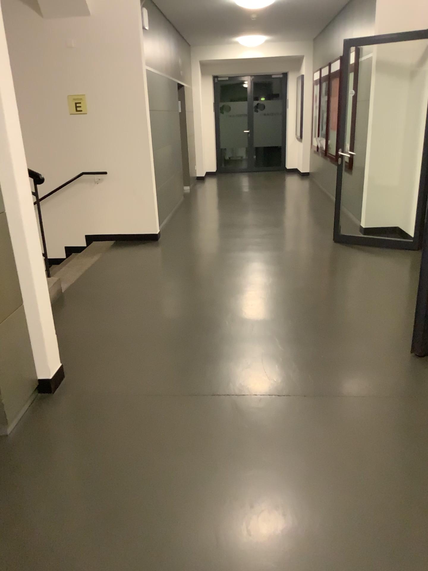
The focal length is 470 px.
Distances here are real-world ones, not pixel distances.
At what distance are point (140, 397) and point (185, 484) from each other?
2.43 feet

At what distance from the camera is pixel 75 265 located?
196 inches

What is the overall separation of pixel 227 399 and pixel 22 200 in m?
1.53

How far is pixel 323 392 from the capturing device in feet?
8.69

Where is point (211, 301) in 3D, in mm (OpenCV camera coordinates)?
(-11, 187, 4031)

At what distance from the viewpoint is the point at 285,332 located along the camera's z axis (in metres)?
3.41

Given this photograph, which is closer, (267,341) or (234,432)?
(234,432)

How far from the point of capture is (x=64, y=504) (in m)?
1.95

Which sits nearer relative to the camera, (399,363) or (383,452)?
(383,452)

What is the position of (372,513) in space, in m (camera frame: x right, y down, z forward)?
(0.63, 0.92, 1.85)

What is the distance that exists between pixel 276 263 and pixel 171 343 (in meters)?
2.00

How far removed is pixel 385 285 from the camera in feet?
13.7

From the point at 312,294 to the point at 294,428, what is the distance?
188cm

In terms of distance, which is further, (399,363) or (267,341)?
(267,341)

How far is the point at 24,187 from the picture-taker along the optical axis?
245 cm

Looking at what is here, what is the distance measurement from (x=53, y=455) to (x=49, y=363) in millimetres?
618

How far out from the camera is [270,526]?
1.81 m

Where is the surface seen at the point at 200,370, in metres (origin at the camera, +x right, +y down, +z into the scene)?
(-0.08, 0.57, 2.95)

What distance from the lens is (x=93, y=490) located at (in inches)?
79.5

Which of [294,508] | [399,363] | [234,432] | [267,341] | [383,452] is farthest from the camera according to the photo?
[267,341]

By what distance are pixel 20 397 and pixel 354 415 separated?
1749 mm

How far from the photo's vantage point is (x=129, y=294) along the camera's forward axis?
4.25 m

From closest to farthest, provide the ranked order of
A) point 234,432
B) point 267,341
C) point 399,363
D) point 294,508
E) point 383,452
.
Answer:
point 294,508
point 383,452
point 234,432
point 399,363
point 267,341
